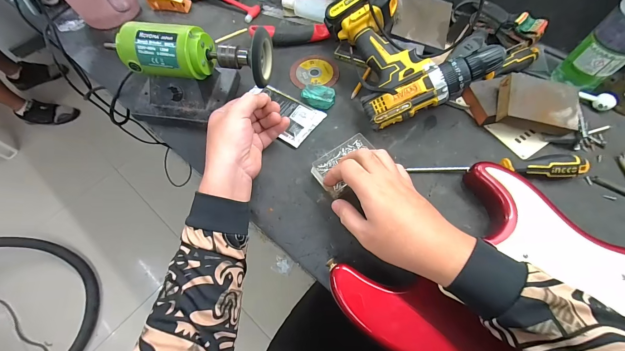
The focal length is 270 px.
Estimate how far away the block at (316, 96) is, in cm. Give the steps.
Edges: (301, 97), (335, 97)
True size ≈ 5.8 cm
Apparent size = 335 - 301 = 34 px
Distance = focal length · true size / apparent size = 270 · 5.8 / 34 = 46.1 cm
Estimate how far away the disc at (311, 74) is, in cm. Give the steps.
Edges: (289, 73), (338, 69)
True size ≈ 9.1 cm
Apparent size = √((338 - 289)² + (73 - 69)²) = 49 px
Distance = focal length · true size / apparent size = 270 · 9.1 / 49 = 50.1 cm
